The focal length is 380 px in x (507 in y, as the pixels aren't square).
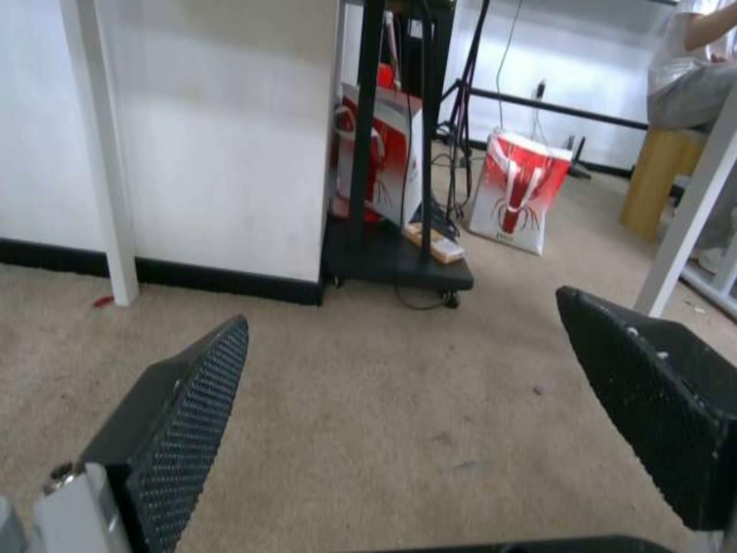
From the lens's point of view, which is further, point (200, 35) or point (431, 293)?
point (431, 293)

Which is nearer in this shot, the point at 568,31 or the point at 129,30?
the point at 129,30

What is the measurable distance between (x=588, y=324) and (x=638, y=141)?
3621 mm

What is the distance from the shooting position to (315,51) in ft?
2.452

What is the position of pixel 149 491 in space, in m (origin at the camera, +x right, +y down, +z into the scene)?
(-0.042, 0.029, 0.070)

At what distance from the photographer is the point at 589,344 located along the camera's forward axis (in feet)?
0.327

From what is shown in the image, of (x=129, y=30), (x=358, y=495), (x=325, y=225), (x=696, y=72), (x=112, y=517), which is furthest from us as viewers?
(x=696, y=72)

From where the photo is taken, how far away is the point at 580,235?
1729mm

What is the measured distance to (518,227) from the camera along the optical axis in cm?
142.2

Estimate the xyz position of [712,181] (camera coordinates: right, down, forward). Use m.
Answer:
(0.700, -0.159, 0.752)

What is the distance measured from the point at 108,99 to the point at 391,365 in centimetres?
69.3

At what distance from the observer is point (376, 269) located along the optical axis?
0.991 metres

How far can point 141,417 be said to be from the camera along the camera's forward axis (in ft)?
0.246

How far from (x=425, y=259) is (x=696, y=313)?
3.273 feet

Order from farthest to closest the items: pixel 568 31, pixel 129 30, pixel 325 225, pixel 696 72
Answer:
pixel 568 31 > pixel 696 72 > pixel 325 225 > pixel 129 30

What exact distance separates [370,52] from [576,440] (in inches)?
30.33

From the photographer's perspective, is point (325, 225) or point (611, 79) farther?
point (611, 79)

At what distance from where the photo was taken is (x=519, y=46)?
2.655 meters

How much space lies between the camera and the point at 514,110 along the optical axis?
9.167ft

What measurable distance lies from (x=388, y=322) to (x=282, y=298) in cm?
27.0

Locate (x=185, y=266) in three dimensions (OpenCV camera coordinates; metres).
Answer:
(-0.442, -0.034, 0.895)

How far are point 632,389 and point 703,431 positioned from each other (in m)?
0.017

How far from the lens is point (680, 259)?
82.0 cm
